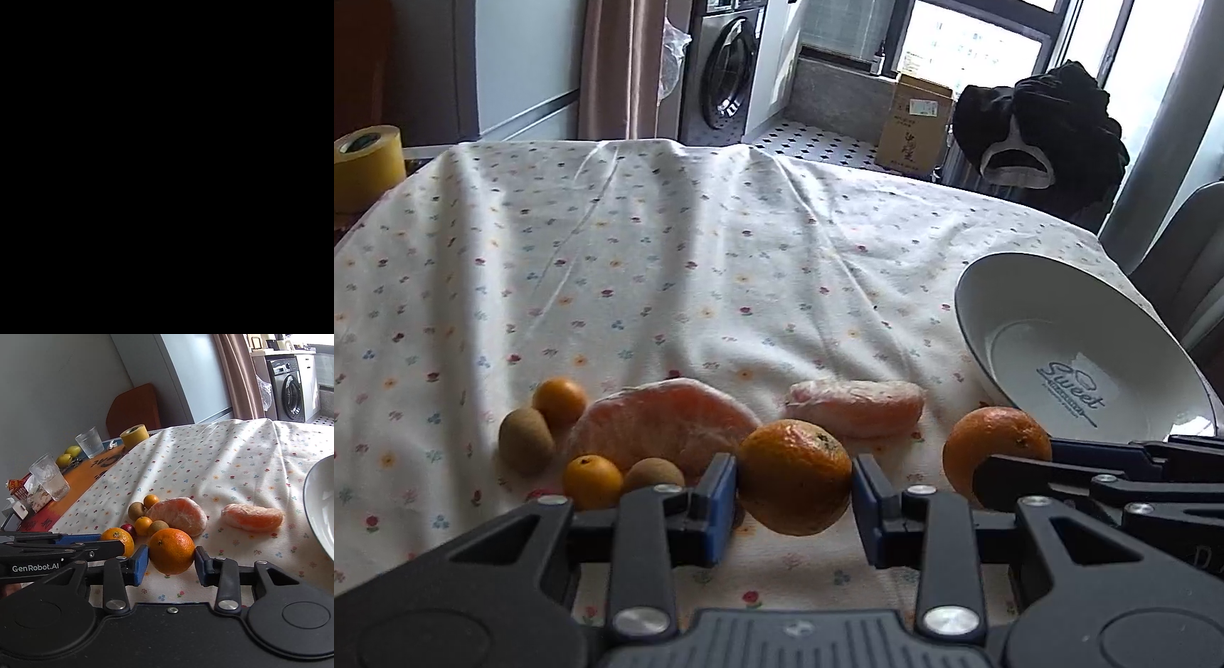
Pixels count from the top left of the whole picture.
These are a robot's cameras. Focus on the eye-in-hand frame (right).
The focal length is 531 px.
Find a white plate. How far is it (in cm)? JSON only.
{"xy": [1009, 300], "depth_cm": 35.5}
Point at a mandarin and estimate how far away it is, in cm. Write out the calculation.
Location: (796, 478)
Edges: (794, 420), (794, 536)
Size in the image = 536 - 420 = 116 px
Physical size ≈ 3.4 cm
Depth = focal length * physical size / size in the image = 531 * 3.4 / 116 = 15.6 cm
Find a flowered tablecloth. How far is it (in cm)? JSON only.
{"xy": [632, 264], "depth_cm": 33.1}
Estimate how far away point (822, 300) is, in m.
0.34
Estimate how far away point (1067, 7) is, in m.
1.99
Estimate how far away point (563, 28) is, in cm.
87.8
